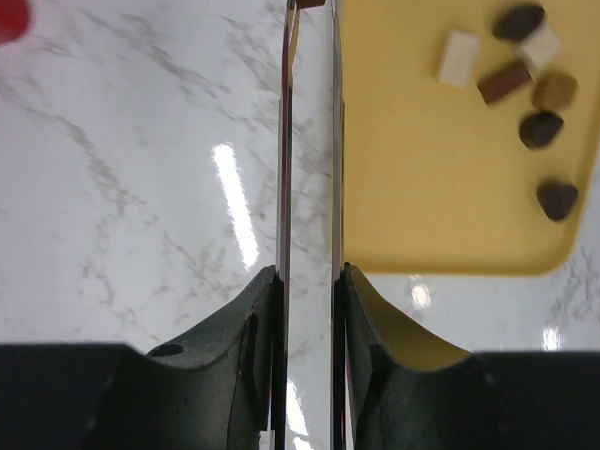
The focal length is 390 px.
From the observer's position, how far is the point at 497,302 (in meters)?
0.371

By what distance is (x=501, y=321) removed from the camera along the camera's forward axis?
0.377 m

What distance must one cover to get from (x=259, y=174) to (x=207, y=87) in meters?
0.079

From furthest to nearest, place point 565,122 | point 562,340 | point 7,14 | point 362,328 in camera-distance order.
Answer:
point 562,340
point 565,122
point 7,14
point 362,328

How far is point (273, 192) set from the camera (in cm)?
33.6

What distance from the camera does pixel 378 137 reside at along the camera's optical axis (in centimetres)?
31.9

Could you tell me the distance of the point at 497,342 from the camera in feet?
1.264

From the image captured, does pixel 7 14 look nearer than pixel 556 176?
Yes

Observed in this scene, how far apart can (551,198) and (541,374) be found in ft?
1.122

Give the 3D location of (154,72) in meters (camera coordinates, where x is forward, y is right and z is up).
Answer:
(0.306, -0.113, 0.118)

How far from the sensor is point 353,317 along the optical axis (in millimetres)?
102

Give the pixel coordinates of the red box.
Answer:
(3, 7)

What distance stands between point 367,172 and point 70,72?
24.6cm

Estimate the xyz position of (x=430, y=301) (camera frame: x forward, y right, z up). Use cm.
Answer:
(37.0, 12.5, -7.3)

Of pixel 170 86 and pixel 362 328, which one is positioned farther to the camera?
pixel 170 86

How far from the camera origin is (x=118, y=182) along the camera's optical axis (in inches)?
13.08

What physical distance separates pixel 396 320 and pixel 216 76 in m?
0.271

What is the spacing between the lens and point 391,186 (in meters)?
0.332

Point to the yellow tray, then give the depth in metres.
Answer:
[428,172], 0.328 metres
